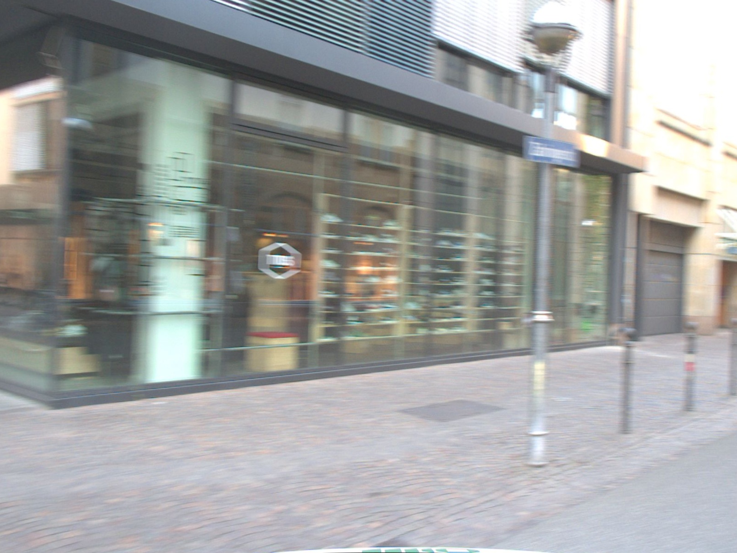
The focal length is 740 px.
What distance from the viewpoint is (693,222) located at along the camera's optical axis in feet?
73.2

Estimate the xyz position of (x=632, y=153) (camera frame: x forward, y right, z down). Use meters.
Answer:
(15.85, 5.67, -2.52)

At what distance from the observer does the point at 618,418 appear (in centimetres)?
822

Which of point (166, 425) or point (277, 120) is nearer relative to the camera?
point (166, 425)

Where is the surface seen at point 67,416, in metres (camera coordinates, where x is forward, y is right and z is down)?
(7.15, -2.87, 1.27)

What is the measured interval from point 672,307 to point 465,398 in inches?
602

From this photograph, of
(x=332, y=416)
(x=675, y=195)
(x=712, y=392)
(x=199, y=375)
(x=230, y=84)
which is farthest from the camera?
(x=675, y=195)

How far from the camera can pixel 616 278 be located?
56.2ft

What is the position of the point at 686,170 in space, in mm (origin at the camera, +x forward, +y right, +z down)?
(20502, 8827, -2795)

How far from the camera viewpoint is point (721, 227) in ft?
74.2

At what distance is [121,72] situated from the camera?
960cm

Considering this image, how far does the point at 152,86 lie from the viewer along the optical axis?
29.9 ft

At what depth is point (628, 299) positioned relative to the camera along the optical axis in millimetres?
17172

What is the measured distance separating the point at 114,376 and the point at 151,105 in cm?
318

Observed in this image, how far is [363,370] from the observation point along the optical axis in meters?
10.8

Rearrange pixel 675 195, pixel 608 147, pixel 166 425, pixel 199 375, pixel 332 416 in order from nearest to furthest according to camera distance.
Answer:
pixel 166 425 → pixel 332 416 → pixel 199 375 → pixel 608 147 → pixel 675 195

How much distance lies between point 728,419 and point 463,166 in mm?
5735

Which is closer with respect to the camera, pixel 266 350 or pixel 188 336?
pixel 188 336

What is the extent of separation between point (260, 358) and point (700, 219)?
54.5ft

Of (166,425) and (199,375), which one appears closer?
(166,425)

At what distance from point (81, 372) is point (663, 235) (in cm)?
1684

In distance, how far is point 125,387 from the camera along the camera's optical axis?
26.6 ft

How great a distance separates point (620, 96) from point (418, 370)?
899cm
